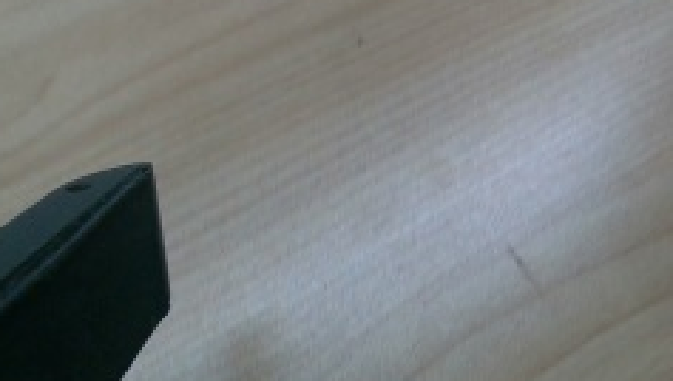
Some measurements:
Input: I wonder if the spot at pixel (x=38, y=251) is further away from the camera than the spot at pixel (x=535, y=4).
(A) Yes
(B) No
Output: (B)
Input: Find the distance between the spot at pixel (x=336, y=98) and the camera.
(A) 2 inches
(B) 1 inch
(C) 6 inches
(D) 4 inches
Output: (C)
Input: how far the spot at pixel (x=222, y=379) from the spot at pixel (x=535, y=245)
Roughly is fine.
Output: 3 inches
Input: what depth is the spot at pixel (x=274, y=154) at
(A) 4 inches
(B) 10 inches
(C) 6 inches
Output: (C)
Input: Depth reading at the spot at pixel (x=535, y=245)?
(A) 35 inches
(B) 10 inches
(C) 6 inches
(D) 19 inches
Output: (C)
